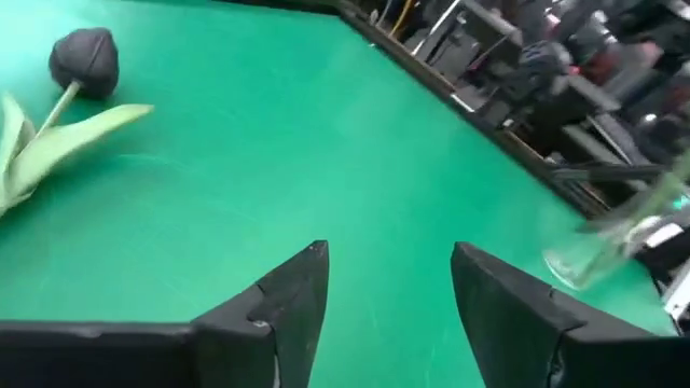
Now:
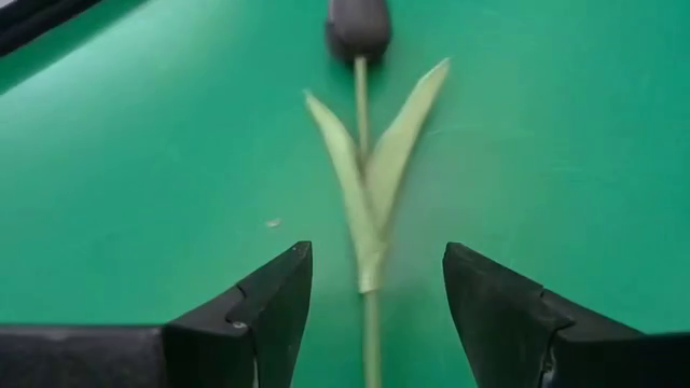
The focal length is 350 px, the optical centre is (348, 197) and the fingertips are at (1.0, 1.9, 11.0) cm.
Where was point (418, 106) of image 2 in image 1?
[109, 123]
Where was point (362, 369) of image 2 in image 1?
out of view
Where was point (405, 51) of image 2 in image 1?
[130, 102]
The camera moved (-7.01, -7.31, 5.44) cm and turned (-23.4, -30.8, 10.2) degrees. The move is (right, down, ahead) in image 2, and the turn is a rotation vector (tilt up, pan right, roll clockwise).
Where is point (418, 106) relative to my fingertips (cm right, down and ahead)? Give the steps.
Match in image 1: (109, 123)
Lens distortion: small
Without the rotation = (109, 123) rotated by (23.4, 30.8, -10.2) degrees = (291, 10)
Shift in x = 291 − 418 = -127 px
Pixels from centre = 291 − 348 = -57 px
Depth = (focal length × move right − pixels from centre × move ahead) / shift = (350 × (-7.01) − (-57) × 5.44) / (-127) = (-2453.5 − (-310.08)) / (-127) = -2143.42 / (-127) = 16.9 cm
Right of the camera = (x − centre x) × depth / focal length = (418 − 348) × 16.9 / 350 = 3.4 cm
Down from the camera = (y − centre y) × depth / focal length = (106 − 197) × 16.9 / 350 = -4.4 cm
From the fingertips = (right, down, depth) − fingertips = (3.4, -4.4, 16.9) − (1.0, 1.9, 11.0) = (2.4, -6.3, 5.9) cm
Between the fingers? no
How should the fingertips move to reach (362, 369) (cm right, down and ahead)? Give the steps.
Match in image 1: out of view, so can't triangulate
Estimated depth ≈ 13.7 cm
Right of the camera = (x − centre x) × depth / focal length = (362 − 348) × 13.7 / 350 = 0.5 cm
Down from the camera = (y − centre y) × depth / focal length = (369 − 197) × 13.7 / 350 = 6.7 cm
From the fingertips = (right, down, depth) − fingertips = (0.5, 6.7, 13.7) − (1.0, 1.9, 11.0) = (-0.5, 4.8, 2.7) cm
Between the fingers? no
